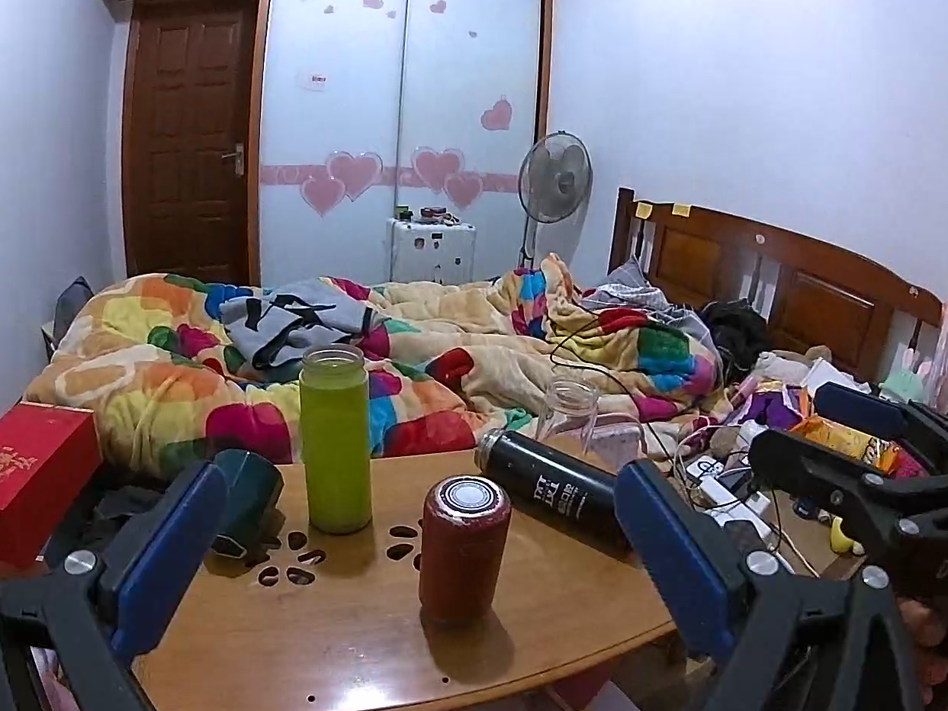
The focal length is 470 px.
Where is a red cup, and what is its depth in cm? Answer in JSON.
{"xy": [464, 548], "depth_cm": 29.3}
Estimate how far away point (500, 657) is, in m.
0.301
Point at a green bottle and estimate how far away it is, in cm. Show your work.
Position in the image: (335, 440)
Opposite edges: (301, 442), (369, 440)
Apparent size = sqrt((369 - 301)^2 + (442 - 440)^2) = 68 px
Real size ≈ 6.2 cm
Depth = focal length * real size / apparent size = 470 * 6.2 / 68 = 42.9 cm
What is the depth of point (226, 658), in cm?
27.6
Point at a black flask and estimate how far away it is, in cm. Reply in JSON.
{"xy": [556, 499], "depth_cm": 45.4}
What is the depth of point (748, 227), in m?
1.245
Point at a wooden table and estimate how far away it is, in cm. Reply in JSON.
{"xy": [346, 661], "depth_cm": 29.3}
